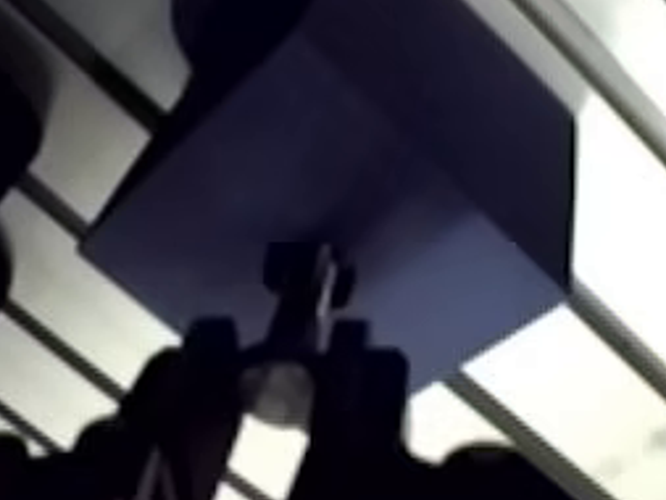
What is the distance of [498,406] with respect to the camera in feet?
1.043

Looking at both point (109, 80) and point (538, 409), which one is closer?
point (109, 80)

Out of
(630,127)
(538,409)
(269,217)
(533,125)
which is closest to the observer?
(269,217)

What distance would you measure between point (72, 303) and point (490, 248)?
17.8cm

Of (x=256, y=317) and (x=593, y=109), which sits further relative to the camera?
(x=593, y=109)

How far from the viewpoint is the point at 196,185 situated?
0.646 ft

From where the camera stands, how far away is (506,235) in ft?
0.624

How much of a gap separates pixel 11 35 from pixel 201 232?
108 millimetres

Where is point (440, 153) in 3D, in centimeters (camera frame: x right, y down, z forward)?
(2.0, -1.8, 18.7)

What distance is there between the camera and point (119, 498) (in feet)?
0.394

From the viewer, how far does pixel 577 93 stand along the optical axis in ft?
0.800

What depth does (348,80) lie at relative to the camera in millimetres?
178

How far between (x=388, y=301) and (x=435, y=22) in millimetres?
62

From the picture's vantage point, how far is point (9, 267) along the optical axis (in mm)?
320

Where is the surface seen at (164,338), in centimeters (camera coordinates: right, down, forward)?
(-5.5, 2.8, 32.4)

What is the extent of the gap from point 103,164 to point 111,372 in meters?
0.084

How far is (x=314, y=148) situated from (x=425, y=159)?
21 mm

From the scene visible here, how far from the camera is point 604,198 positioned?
0.260 m

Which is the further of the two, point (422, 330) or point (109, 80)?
point (109, 80)

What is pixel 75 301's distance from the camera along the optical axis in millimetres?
323

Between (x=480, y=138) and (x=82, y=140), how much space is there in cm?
13.1

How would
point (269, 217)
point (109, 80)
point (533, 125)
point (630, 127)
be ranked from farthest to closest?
point (109, 80) → point (630, 127) → point (533, 125) → point (269, 217)

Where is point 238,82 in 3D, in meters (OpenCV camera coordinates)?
(-0.018, -0.031, 0.185)
